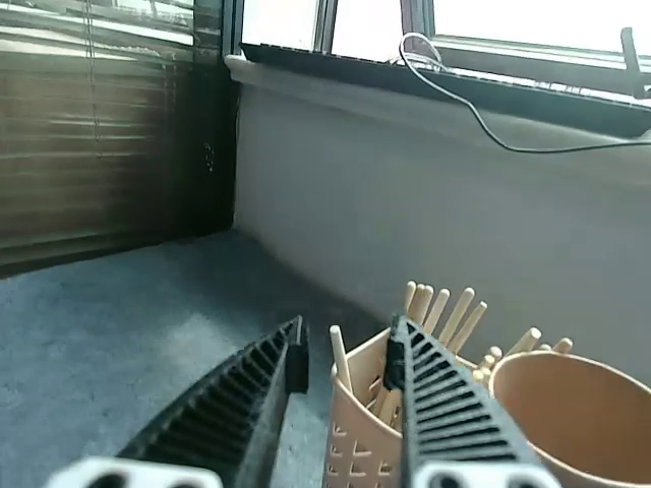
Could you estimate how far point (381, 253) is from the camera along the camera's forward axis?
54.6 cm

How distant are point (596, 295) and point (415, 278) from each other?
7.28 inches

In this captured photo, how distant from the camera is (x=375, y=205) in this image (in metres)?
0.54

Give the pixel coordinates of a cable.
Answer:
(476, 113)

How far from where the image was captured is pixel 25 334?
1.509 ft

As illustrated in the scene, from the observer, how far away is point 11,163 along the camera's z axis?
21.07 inches

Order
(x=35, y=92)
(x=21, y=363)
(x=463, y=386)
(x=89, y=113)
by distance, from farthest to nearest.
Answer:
(x=89, y=113)
(x=35, y=92)
(x=21, y=363)
(x=463, y=386)

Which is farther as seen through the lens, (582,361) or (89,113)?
(89,113)

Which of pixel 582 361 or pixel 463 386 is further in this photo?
pixel 582 361

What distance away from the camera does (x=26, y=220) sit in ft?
1.87

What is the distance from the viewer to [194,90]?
64.8 centimetres

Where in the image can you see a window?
(336, 21)

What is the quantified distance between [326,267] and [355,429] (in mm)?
410

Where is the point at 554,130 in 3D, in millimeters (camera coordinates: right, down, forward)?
(164, -86, 349)

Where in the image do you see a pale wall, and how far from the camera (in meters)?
(427, 192), 0.481 meters

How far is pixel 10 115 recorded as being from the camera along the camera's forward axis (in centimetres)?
51.6

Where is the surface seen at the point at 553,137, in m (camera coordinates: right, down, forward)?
(0.164, -0.081, 0.350)

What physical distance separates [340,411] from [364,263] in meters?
0.35

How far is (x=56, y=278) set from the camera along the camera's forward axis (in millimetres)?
567

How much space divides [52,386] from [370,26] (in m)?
0.71
